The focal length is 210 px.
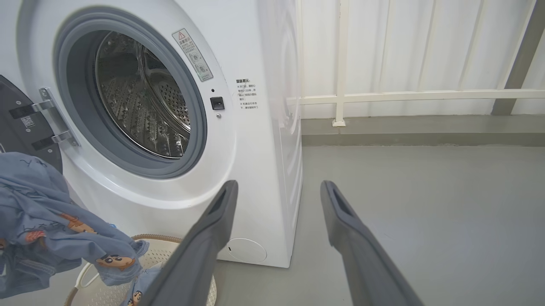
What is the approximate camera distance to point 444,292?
436mm

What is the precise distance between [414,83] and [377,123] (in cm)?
24.6

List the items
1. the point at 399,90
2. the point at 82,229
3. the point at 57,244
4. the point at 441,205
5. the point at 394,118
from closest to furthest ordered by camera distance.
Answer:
the point at 57,244 < the point at 82,229 < the point at 441,205 < the point at 399,90 < the point at 394,118

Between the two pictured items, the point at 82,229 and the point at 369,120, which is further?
the point at 369,120

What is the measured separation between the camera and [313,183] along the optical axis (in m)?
0.82

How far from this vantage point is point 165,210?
496 millimetres

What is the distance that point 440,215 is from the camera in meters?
0.61

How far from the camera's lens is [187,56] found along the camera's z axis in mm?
322

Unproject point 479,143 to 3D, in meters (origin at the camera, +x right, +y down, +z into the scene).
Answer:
(0.946, -0.044, 0.906)

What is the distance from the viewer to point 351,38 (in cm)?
93.7

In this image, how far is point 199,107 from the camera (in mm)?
361

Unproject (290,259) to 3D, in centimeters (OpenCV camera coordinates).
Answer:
(4.9, 27.0, 52.3)

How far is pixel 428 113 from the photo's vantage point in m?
1.10

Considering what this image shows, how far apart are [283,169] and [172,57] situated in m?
0.28

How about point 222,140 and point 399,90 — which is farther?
point 399,90

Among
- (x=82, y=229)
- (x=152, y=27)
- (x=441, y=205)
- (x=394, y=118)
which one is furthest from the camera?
(x=394, y=118)

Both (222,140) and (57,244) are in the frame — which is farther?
(222,140)

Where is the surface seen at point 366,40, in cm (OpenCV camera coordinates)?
(43.5, -51.4, 93.1)

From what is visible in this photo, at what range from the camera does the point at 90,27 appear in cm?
32.0

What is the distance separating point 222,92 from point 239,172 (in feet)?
0.48

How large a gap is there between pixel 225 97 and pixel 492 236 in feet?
2.51

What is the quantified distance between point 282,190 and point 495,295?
51.4 cm

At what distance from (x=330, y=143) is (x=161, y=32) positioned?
0.90m
